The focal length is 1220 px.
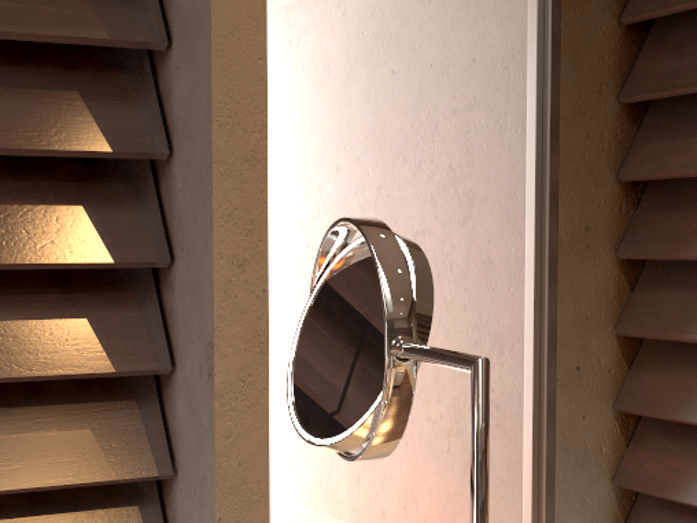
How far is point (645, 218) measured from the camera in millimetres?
3022

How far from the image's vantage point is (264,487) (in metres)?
2.04

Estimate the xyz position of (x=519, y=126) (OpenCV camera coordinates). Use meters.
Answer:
(0.40, -0.32, 2.94)

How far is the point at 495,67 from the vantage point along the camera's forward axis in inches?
114

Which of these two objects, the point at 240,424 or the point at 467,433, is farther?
the point at 467,433

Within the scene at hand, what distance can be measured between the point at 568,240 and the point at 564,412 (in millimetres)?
418

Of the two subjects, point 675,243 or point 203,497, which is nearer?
point 203,497

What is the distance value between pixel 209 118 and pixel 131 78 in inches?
10.1

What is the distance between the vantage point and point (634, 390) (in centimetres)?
302

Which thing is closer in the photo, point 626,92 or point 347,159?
point 347,159

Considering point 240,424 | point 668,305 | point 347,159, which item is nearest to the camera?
point 240,424

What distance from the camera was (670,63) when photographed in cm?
294

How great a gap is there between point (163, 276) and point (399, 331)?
1.41 meters

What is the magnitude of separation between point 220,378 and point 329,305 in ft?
3.51

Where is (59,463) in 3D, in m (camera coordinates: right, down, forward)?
(-0.50, 0.35, 2.06)

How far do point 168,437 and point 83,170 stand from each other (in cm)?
50

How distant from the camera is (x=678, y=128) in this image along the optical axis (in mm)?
2945

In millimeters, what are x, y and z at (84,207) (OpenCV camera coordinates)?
(-461, -93, 2114)

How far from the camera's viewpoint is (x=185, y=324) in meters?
2.10

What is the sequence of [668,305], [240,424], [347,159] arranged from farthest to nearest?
[668,305] > [347,159] > [240,424]

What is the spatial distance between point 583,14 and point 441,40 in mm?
396

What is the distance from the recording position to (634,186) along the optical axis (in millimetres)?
3078

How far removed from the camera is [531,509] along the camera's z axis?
2973 millimetres
